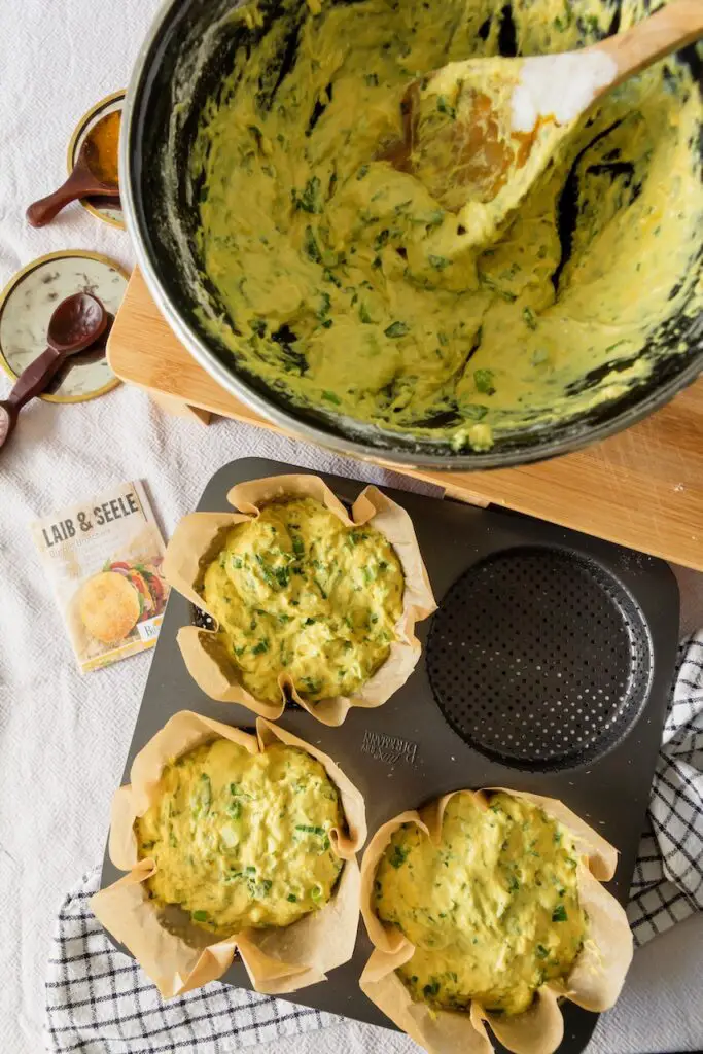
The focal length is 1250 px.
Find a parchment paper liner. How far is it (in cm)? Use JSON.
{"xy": [191, 942], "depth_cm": 59.8}
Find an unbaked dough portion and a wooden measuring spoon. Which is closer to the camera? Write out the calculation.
Unbaked dough portion: pixel (484, 905), depth ~ 58.8 cm
Wooden measuring spoon: pixel (78, 181), depth ~ 66.4 cm
Depths: 58.8 < 66.4
Closer: unbaked dough portion
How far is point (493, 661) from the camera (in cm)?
61.5
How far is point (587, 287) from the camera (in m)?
0.532
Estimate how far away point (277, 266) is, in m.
0.522
